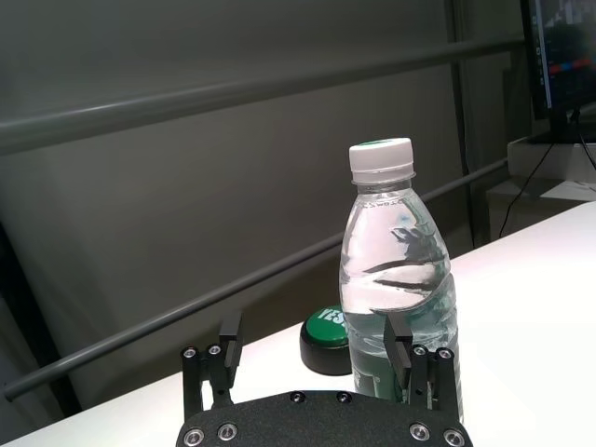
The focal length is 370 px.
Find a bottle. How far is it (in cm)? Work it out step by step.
Location: (396, 265)
Endpoints: (340, 283), (450, 274)
Apparent size = √((450 - 340)² + (283 - 274)²) = 110 px
Physical size ≈ 5.6 cm
Distance = focal length · physical size / apparent size = 370 · 5.6 / 110 = 18.8 cm
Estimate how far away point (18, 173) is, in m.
0.675
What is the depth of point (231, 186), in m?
0.880
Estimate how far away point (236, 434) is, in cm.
9.6
